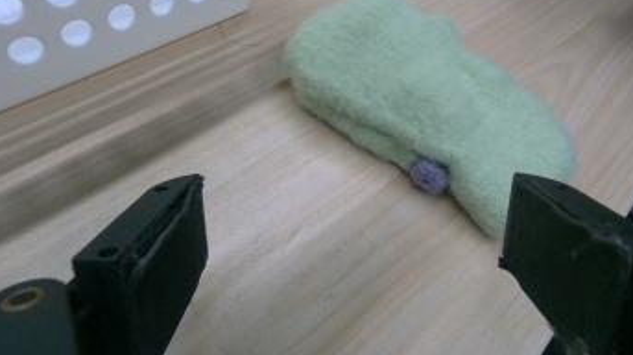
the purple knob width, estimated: 14 millimeters
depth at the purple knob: 142 millimeters
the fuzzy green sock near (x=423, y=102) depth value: 140 millimeters
